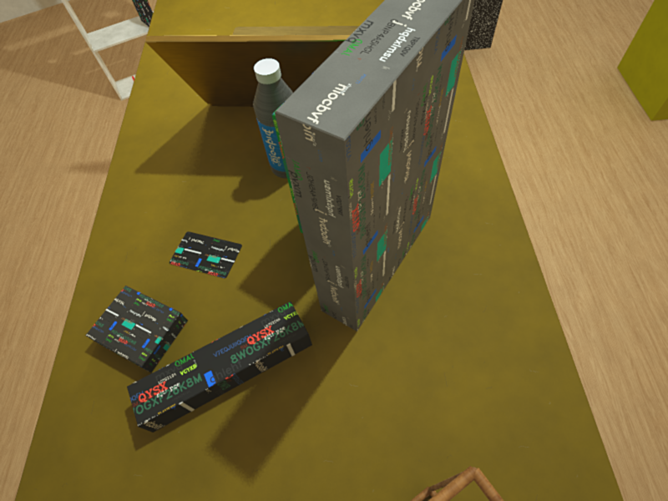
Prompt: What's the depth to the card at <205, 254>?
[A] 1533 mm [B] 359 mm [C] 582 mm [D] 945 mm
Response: C

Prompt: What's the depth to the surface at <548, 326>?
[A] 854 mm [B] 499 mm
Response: B

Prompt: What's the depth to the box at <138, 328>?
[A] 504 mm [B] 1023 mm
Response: A

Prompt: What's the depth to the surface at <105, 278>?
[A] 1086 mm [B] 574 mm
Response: B

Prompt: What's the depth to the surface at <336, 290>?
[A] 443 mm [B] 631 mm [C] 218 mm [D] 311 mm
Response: A

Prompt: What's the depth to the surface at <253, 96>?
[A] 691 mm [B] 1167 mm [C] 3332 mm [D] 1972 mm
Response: A

